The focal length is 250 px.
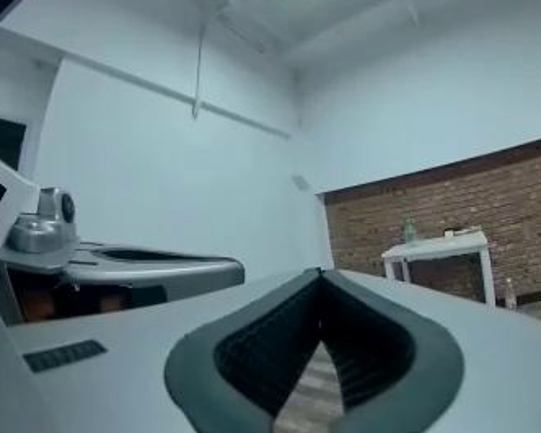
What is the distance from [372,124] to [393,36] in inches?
42.90

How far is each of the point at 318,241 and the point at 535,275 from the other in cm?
221.0

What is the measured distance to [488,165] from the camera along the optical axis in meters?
1.683

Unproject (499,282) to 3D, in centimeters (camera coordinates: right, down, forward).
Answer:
(198.3, 73.5, 170.0)

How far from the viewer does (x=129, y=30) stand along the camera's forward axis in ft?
4.735

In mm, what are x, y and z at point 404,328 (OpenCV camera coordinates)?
(37, 34, 65)

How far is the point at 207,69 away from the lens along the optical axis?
1.970 m

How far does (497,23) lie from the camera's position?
1.252 meters

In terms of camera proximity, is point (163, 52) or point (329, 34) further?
point (329, 34)

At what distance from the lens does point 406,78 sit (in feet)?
6.524

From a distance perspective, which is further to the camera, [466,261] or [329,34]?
[329,34]

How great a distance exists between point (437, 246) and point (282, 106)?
7.254 feet

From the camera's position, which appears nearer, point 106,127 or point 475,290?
point 106,127

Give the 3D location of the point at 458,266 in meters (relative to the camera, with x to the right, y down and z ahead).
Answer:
(1.700, 0.558, 1.945)

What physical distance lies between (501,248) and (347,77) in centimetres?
242.5

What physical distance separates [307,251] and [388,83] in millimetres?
2064

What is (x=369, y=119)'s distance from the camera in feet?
7.604

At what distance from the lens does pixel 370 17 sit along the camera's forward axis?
1.914m

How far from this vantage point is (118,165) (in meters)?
1.481

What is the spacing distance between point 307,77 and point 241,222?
2.063m

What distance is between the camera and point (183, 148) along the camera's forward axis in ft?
5.992
